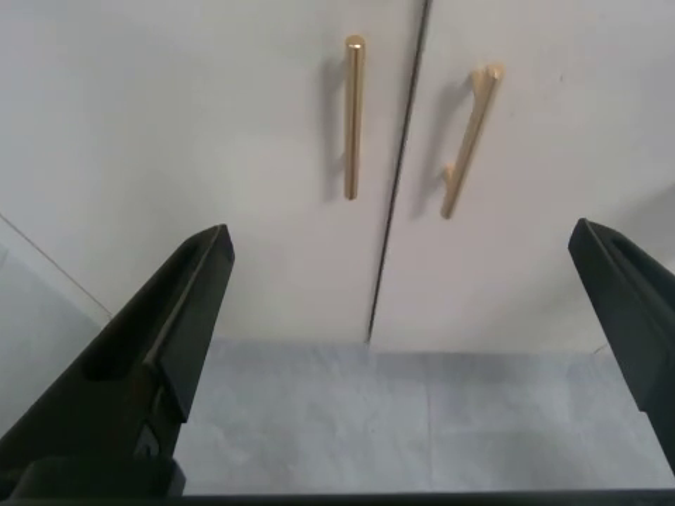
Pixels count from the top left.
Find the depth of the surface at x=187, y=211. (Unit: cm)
47.6 cm
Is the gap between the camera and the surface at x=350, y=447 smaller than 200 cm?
Yes
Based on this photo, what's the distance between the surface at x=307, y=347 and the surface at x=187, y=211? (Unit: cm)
49.3 cm
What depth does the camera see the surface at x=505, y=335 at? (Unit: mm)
740 mm
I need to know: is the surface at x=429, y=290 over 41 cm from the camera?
Yes
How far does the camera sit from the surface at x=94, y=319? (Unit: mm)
733 mm
